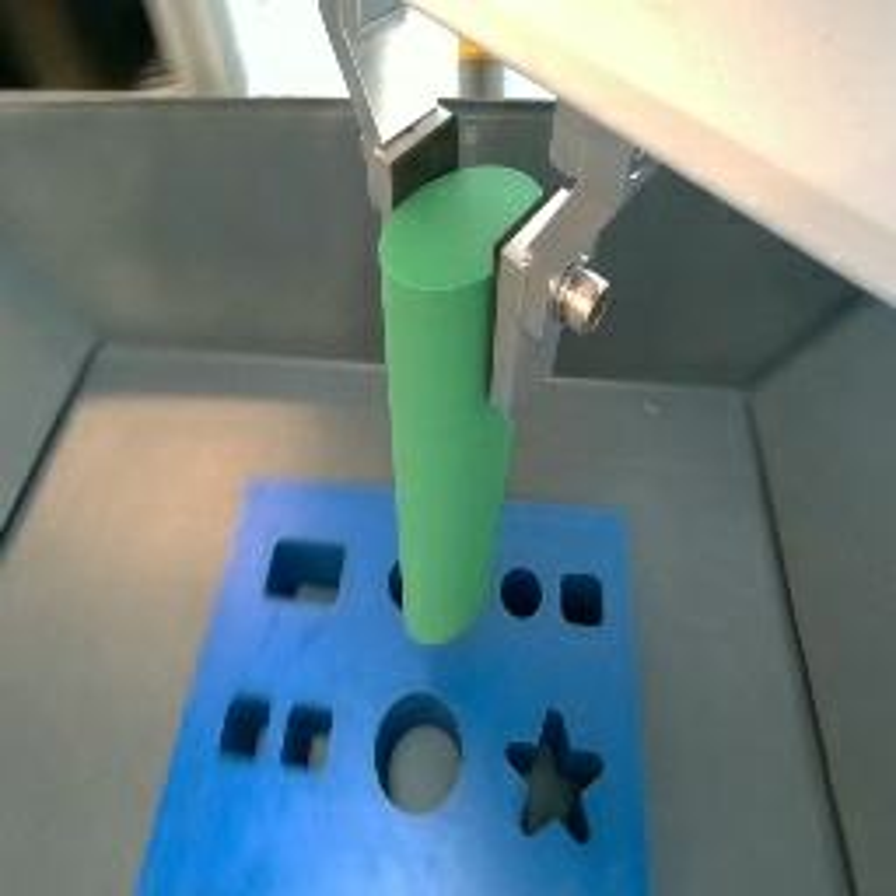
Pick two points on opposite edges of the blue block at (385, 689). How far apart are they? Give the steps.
True size ≈ 22.8 cm
Opposite edges: (194, 689), (635, 689)
Size in pixels = 635 − 194 = 441 px
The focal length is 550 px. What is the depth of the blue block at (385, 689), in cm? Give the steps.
Distance = focal length × true size / size in pixels = 550 × 22.8 / 441 = 28.4 cm
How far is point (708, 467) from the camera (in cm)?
39.2
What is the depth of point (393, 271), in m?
0.115
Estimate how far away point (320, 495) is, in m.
0.336
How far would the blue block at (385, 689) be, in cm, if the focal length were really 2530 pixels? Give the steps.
Distance = focal length × true size / size in pixels = 2530 × 22.8 / 441 = 130.8 cm
